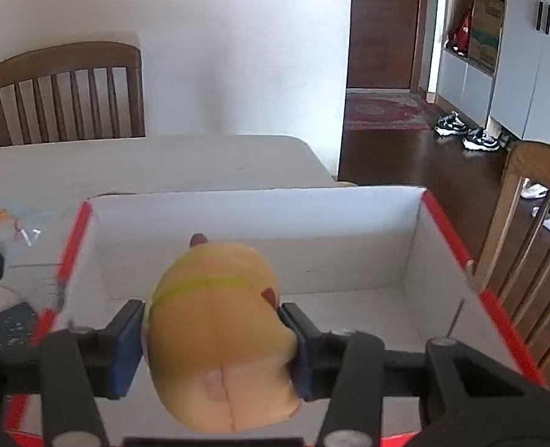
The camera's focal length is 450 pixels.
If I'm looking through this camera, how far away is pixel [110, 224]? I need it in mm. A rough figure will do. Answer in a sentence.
Its depth is about 349 mm.
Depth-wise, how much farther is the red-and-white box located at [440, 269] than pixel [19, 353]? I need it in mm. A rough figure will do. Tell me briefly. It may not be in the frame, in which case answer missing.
Just about 252 mm.
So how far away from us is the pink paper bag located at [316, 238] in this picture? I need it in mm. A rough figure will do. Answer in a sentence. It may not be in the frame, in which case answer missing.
missing
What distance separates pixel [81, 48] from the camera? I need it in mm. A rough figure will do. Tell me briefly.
About 1075 mm from the camera.
